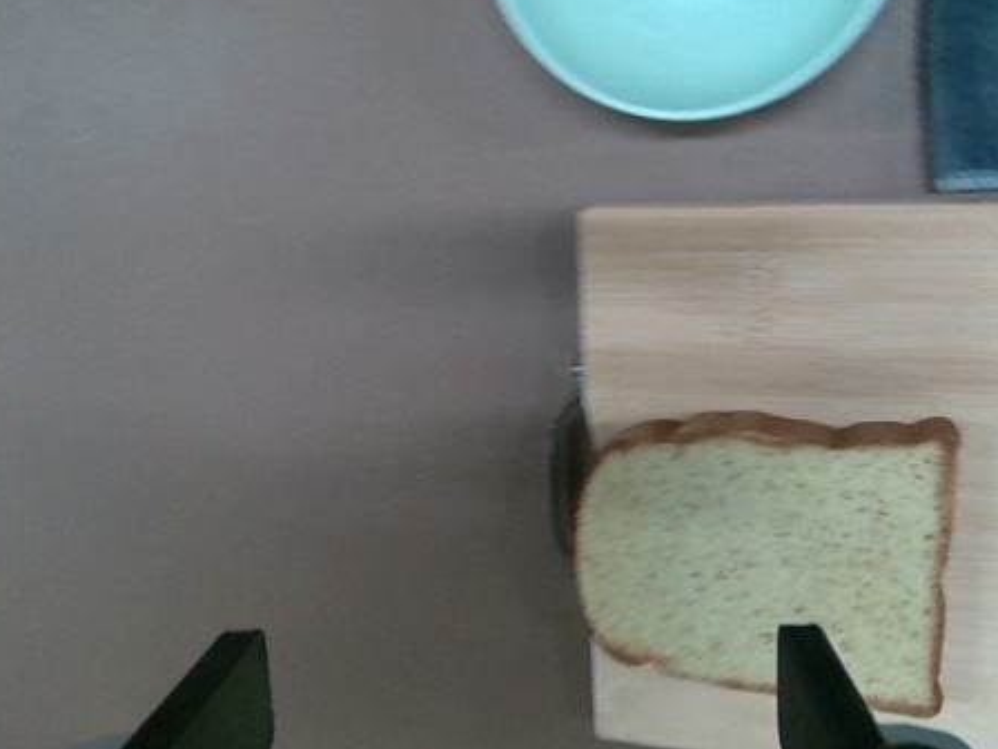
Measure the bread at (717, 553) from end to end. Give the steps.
Actual size ~ 13.9 cm
Endpoints: (575, 544), (942, 569)
Size in the image = sqrt((942 - 575)**2 + (569 - 544)**2) = 368 px
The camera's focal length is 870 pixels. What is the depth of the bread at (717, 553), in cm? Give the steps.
Depth = focal length * actual size / size in the image = 870 * 13.9 / 368 = 32.9 cm
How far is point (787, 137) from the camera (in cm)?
32.1
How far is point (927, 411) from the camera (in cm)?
32.1
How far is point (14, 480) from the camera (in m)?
0.453
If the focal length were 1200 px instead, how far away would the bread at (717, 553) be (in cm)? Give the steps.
Depth = focal length * actual size / size in the image = 1200 * 13.9 / 368 = 45.3 cm
